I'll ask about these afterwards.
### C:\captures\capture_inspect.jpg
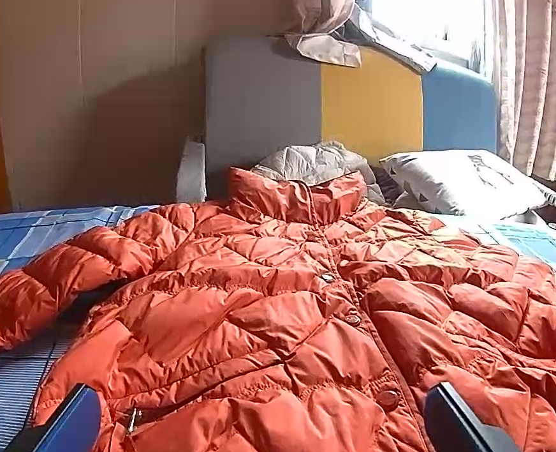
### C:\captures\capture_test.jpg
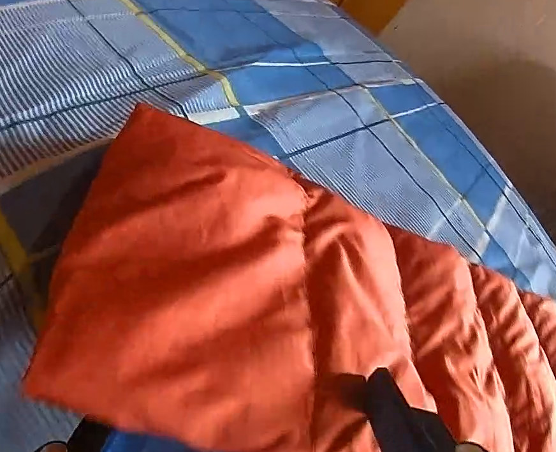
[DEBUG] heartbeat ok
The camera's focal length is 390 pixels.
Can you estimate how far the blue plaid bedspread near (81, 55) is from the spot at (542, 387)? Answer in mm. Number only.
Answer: 328
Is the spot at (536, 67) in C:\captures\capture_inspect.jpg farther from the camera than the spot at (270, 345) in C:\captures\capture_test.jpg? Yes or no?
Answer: yes
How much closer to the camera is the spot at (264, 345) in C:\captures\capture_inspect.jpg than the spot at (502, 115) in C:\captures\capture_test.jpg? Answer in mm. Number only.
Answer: 867
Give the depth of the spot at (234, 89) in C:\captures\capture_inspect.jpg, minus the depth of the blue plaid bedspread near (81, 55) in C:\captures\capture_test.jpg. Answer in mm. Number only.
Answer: 1013
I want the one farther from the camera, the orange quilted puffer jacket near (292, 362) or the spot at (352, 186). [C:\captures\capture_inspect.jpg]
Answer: spot at (352, 186)
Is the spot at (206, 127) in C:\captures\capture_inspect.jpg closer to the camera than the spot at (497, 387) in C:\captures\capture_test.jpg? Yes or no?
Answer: no
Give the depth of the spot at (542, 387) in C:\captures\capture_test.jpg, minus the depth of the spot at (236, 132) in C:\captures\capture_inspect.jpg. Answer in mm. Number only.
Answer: -1042
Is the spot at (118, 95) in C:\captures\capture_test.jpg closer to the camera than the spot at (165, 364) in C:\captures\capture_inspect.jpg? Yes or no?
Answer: yes
